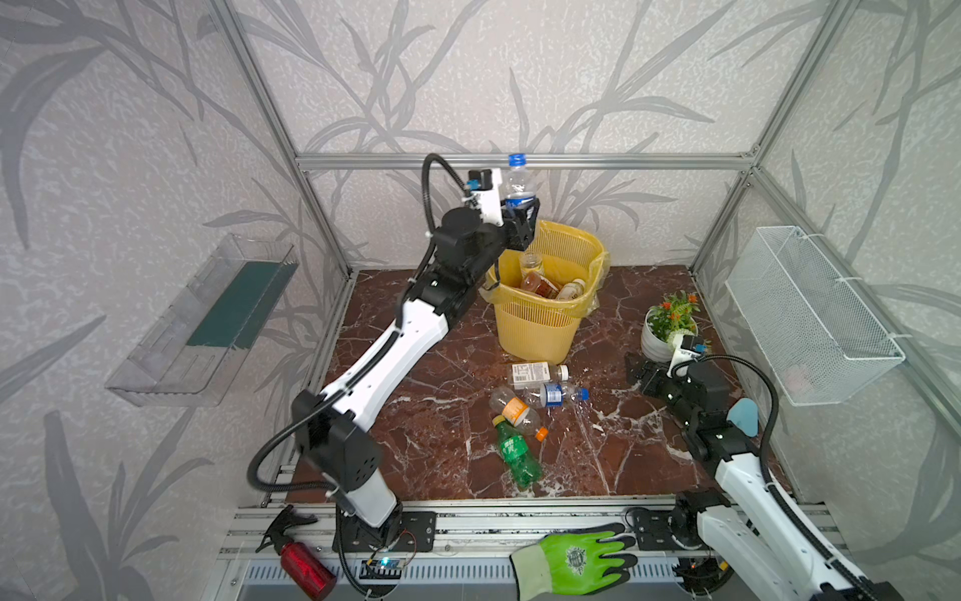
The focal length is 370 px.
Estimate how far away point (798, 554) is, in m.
0.442
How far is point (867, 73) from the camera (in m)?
0.690
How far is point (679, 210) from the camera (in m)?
1.110
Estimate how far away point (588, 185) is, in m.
1.049
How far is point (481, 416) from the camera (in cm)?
91.3
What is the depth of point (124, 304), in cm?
56.6
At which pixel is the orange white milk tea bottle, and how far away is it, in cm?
(571, 291), 93.1 cm
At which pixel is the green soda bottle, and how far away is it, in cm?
(527, 473), 77.3 cm
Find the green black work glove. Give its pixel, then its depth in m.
(571, 563), 0.705 m
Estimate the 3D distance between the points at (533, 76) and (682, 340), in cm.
66.0
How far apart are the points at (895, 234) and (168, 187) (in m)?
1.258
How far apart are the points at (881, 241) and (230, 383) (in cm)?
116.2
